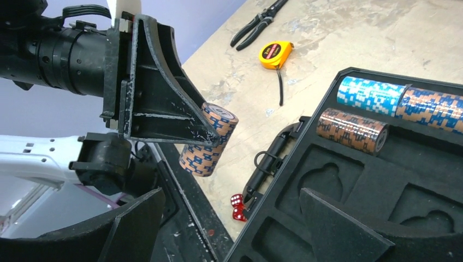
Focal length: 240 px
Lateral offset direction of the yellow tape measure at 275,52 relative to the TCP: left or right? Right
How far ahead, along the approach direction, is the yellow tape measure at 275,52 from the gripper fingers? Roughly 36.0 cm
